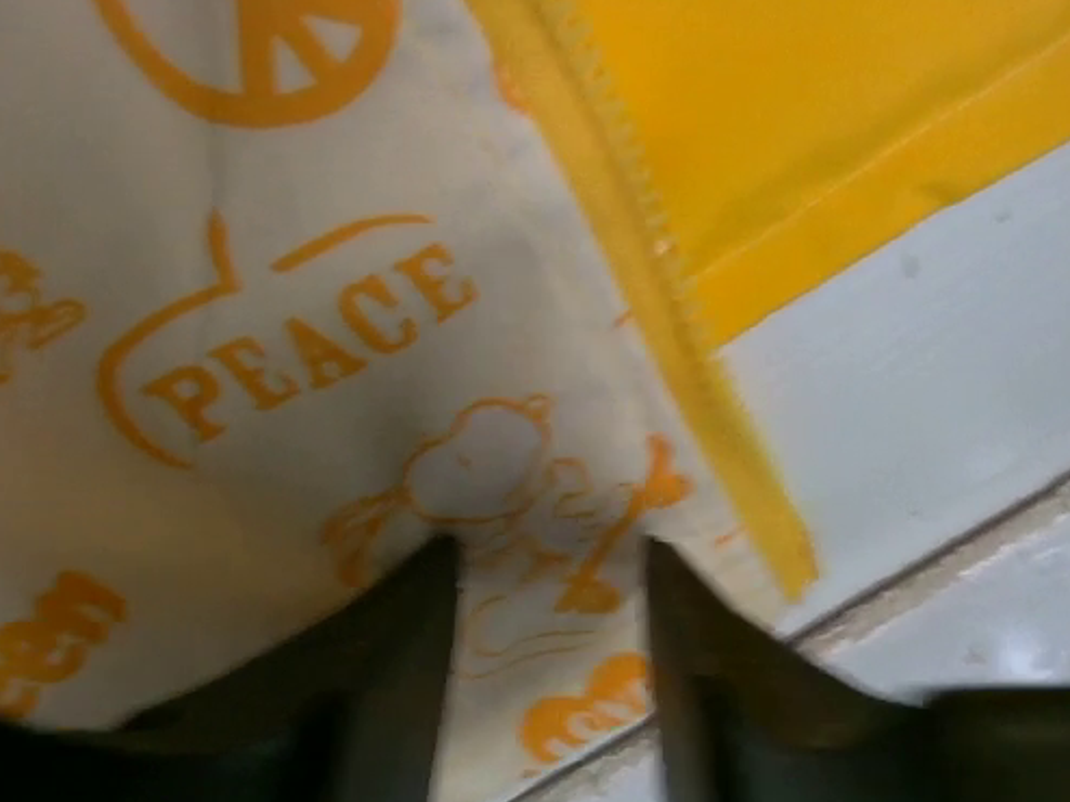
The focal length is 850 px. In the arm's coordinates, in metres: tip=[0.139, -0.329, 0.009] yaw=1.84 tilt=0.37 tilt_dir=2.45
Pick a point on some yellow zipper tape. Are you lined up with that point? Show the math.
Yellow zipper tape: pixel (663, 298)
Going straight down, the gripper lands at: (545, 555)
Error right in the picture ~ 0.018 m
Error up in the picture ~ 0.049 m
Picture right, in the arm's axes = (cos(yaw), sin(yaw)) = (cos(1.84), sin(1.84)) = (-0.266, 0.964)
Picture up, in the arm's axes = (-sin(yaw), cos(yaw)) = (-0.964, -0.266)
Move = error right * picture right + error up * picture up = 0.018 * (-0.266, 0.964) + 0.049 * (-0.964, -0.266) = (-0.052, 0.004) m
Goal = tip + move = (0.139, -0.329) + (-0.052, 0.004) = (0.087, -0.325) m
Distance to move = sqrt((-0.052)**2 + 0.004**2) = 0.052 m
Lined up (within 0.02 m)? 0.052 >= 0.02, so no
